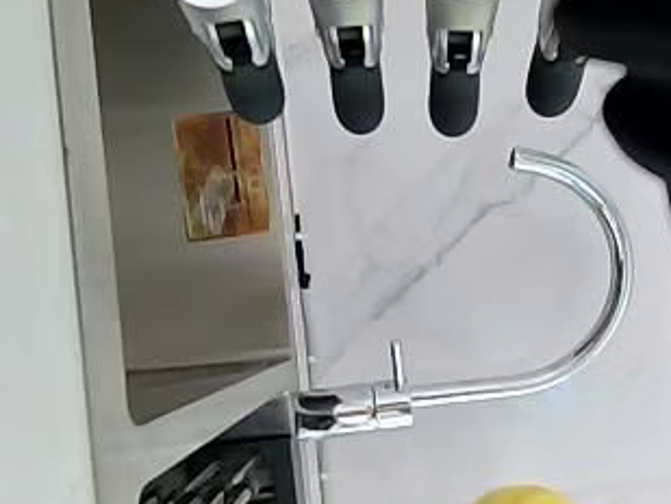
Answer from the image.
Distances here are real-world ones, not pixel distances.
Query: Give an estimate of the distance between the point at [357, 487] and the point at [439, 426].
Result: around 10.6 centimetres
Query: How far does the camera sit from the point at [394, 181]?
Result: around 73.9 centimetres
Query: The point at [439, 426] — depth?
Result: around 70.7 centimetres
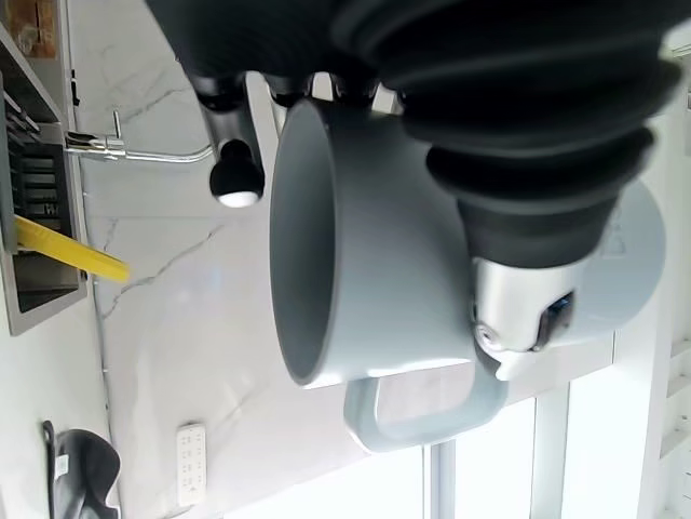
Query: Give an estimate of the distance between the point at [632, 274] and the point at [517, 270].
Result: around 6.9 centimetres
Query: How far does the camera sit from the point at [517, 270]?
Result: around 6.8 centimetres
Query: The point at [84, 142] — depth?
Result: around 63.5 centimetres
